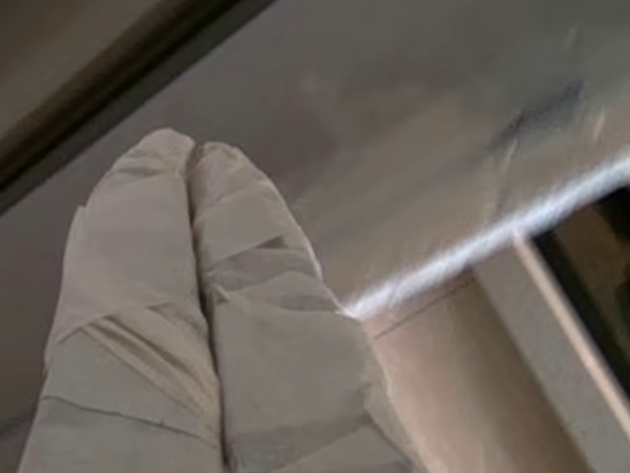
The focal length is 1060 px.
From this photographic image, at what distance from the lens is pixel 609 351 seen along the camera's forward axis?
2.896ft

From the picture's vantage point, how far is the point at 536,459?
262.7 centimetres

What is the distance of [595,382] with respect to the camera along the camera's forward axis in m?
0.846

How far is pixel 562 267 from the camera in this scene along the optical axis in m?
0.894

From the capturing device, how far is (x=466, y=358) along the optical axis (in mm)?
2639
